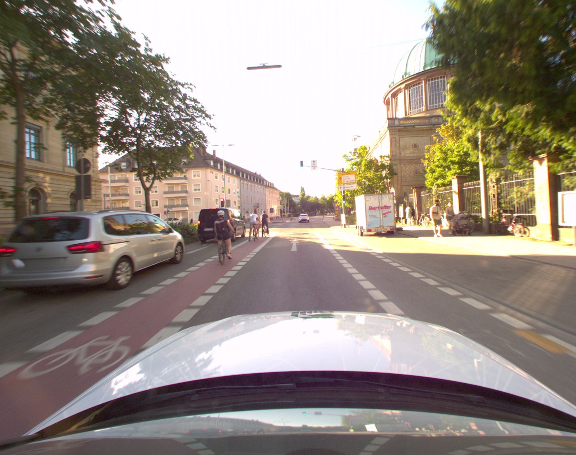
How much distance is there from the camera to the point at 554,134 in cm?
742

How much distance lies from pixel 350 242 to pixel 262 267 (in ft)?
24.8

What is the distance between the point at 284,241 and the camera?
51.3 ft

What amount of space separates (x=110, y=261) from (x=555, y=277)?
927 centimetres

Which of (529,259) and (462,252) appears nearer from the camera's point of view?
(529,259)

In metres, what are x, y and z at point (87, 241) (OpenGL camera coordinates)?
(-3.76, -0.24, -5.33)

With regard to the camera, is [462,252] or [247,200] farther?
[247,200]

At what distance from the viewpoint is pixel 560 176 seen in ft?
28.8

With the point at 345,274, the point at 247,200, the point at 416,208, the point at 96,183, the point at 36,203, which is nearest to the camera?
the point at 345,274

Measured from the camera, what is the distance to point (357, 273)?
21.9ft

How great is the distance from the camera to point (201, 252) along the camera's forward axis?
454 inches

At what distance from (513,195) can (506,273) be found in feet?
24.2

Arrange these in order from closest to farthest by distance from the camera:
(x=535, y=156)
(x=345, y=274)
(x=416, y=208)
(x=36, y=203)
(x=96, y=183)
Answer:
(x=345, y=274) < (x=535, y=156) < (x=416, y=208) < (x=36, y=203) < (x=96, y=183)

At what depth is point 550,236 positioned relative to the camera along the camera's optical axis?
895 centimetres

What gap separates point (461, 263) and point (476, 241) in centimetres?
440

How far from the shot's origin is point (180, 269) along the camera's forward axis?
7.99 metres

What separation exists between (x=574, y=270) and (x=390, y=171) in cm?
2064

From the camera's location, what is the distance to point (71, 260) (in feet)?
17.2

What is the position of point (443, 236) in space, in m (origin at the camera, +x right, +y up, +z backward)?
(8.11, -0.44, -13.06)

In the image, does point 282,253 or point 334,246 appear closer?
point 282,253

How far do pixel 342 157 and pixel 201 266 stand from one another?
22527mm

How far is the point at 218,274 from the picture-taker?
7.12 m

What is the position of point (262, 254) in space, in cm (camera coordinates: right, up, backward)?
(-95, -102, -1031)
